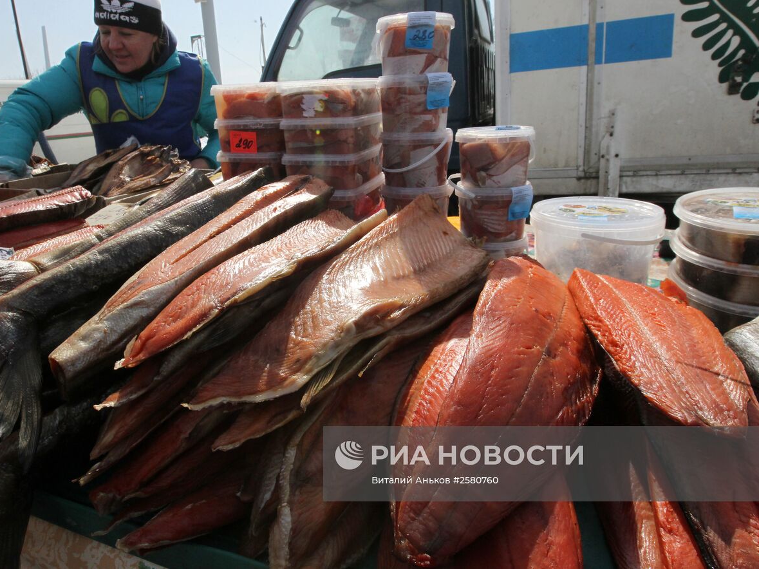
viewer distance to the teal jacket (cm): 144
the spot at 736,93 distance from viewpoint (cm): 143
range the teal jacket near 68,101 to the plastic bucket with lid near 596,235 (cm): 126
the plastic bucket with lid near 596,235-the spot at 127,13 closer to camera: plastic bucket with lid near 596,235
